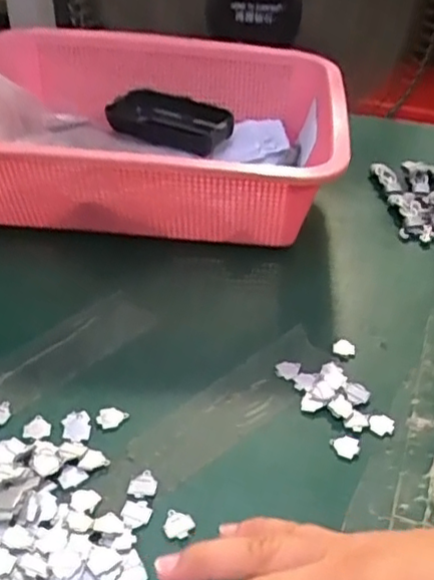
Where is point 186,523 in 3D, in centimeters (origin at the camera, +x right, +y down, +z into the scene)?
(-1.5, 11.5, 31.0)

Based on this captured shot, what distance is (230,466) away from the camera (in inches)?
13.34

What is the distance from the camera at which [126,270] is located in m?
0.470

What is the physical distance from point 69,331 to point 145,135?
0.223 m

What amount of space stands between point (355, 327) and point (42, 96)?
368 millimetres

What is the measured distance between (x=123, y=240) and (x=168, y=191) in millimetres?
64

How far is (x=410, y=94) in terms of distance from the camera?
5.520 feet

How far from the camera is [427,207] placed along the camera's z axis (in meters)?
0.537

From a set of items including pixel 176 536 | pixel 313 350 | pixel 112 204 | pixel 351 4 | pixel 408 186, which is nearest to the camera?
pixel 176 536

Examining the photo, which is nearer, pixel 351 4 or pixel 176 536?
pixel 176 536

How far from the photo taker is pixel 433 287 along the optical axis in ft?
1.532

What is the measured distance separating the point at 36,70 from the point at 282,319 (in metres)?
0.330

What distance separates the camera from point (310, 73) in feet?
1.822

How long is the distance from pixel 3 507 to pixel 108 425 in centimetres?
7.6

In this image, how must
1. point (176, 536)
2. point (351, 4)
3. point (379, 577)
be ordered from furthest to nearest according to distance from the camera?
1. point (351, 4)
2. point (176, 536)
3. point (379, 577)

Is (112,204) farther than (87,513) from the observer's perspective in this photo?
Yes

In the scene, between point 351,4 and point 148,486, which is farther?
point 351,4

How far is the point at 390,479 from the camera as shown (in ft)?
1.103

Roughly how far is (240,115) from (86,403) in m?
0.343

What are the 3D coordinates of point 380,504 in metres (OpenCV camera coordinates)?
(0.086, 0.112, 0.324)

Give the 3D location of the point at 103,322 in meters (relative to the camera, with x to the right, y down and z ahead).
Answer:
(-0.073, 0.022, 0.428)

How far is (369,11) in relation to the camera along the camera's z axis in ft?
2.973

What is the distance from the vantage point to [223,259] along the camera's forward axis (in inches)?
19.12
